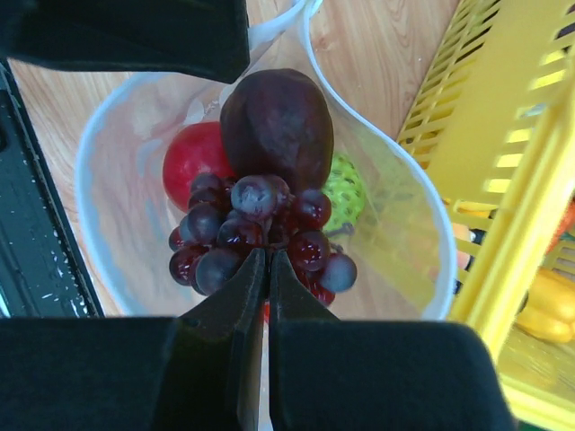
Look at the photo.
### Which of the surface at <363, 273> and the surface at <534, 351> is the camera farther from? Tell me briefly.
I think the surface at <363, 273>.

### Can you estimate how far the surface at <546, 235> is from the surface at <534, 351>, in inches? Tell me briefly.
8.3 inches or so.

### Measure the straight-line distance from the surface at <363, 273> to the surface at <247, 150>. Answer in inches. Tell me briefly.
About 10.4 inches.

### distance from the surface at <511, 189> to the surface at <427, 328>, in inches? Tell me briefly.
My estimate is 6.4 inches.

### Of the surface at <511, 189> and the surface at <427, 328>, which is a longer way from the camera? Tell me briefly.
Looks like the surface at <511, 189>.

